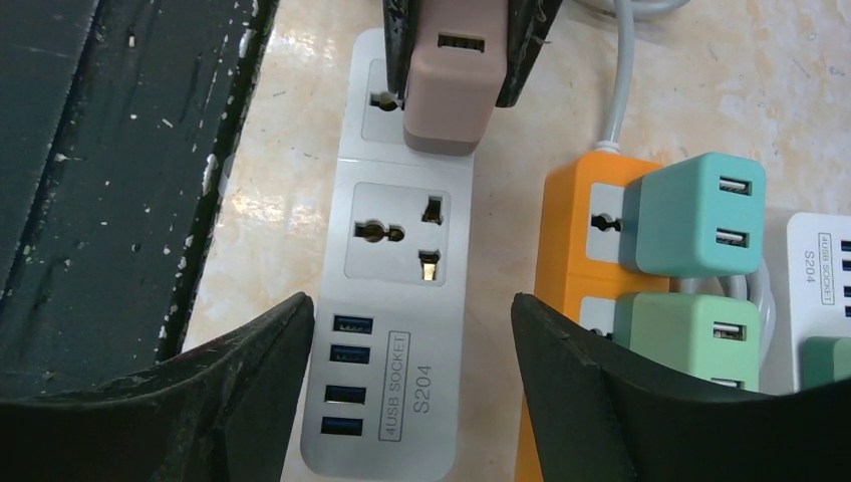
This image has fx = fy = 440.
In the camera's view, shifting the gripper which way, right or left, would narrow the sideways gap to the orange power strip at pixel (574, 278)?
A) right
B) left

A) right

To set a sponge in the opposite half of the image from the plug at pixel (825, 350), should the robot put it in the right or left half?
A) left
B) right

A) left

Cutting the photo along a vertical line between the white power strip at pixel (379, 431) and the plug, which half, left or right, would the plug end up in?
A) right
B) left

A) right

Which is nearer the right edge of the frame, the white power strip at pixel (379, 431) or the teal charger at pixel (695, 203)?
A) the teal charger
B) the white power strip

A) the teal charger

